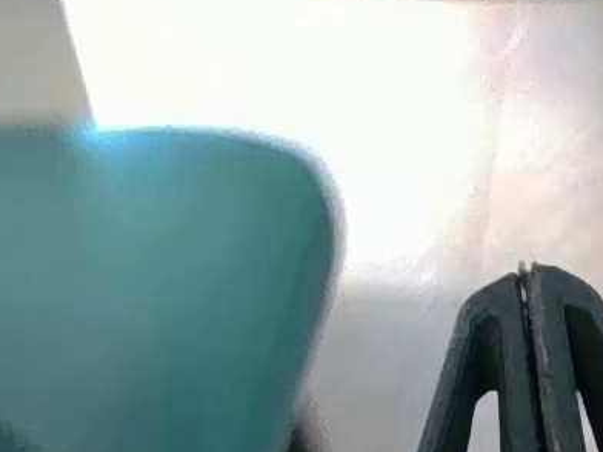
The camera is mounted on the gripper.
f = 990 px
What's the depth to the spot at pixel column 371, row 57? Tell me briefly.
Around 2.12 metres.
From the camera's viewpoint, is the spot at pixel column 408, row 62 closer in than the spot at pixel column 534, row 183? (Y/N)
N
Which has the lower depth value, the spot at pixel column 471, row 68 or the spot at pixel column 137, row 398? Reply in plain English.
The spot at pixel column 137, row 398, by the look of it.
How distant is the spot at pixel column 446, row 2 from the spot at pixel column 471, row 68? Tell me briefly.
0.36 metres or so.
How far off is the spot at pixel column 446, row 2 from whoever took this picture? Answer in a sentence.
I'd say 2.33 metres.
